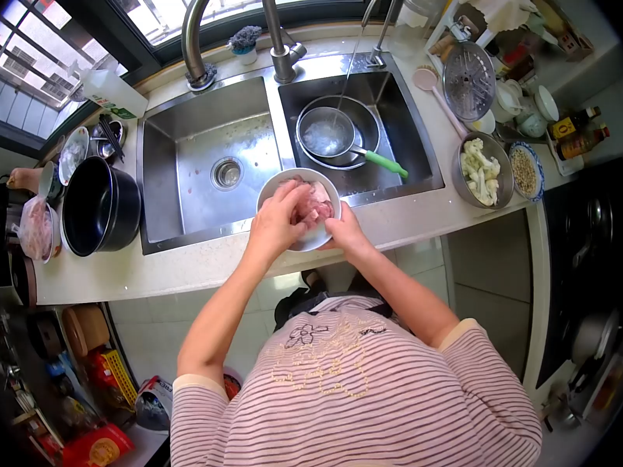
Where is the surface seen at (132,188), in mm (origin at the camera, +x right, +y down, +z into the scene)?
(-451, -110, 474)

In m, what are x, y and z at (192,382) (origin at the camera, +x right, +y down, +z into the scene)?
(-0.148, 0.191, 0.234)

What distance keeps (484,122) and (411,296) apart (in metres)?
0.509

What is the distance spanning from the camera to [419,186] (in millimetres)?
494

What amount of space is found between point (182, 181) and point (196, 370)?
597 mm

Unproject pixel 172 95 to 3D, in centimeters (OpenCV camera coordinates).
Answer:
(-38.3, -38.1, 50.0)

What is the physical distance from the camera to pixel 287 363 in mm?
223

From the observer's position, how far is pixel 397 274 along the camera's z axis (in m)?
0.349

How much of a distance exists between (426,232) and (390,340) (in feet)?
1.114

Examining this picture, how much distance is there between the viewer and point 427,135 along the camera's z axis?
19.41 inches

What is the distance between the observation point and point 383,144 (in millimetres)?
666

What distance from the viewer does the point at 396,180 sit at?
0.657 m

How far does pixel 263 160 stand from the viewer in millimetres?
676

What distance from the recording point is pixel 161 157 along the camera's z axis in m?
0.631

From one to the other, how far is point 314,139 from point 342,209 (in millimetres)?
306

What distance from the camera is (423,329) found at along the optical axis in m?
0.318
